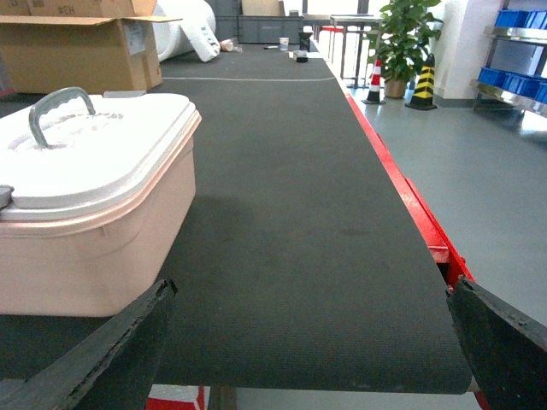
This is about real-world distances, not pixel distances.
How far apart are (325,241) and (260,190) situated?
0.186 metres

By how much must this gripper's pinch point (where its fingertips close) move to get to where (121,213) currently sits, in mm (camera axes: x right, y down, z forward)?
(-138, -23, 180)

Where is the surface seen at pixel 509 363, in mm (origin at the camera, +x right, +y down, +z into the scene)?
(54, 35, 79)

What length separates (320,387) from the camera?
14.17 inches

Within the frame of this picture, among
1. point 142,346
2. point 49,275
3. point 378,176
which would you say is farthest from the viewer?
point 378,176

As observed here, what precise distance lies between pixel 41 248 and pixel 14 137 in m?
0.165

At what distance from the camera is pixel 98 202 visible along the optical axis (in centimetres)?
27.1

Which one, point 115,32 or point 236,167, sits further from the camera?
point 115,32

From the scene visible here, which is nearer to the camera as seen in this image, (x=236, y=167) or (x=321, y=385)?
(x=321, y=385)

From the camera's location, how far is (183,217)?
508 millimetres

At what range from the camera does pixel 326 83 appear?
143.9 centimetres

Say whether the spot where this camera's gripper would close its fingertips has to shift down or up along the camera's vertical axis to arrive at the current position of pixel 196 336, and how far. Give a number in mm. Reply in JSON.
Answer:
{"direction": "down", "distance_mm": 107}

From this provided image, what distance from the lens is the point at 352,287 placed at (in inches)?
16.14

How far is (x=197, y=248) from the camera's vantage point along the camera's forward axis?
1.550 ft

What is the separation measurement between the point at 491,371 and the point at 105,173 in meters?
0.301

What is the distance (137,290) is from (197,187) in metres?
0.310

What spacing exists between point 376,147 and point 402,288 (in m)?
0.482

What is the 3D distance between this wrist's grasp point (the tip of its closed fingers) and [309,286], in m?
0.317

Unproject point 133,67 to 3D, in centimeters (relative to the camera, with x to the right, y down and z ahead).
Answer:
(-50.6, -50.9, 119.1)

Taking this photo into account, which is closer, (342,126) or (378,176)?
(378,176)

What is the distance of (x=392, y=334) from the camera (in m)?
0.365

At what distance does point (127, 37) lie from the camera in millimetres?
1142

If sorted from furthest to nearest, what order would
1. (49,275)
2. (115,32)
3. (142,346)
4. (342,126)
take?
1. (115,32)
2. (342,126)
3. (49,275)
4. (142,346)

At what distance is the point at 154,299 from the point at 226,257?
0.369 m

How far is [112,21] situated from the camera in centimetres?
108.4

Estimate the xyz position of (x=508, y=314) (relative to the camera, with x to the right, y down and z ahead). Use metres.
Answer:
(0.054, 0.024, 0.079)

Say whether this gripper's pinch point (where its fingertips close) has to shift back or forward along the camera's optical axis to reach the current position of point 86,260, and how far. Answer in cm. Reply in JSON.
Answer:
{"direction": "forward", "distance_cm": 19.6}
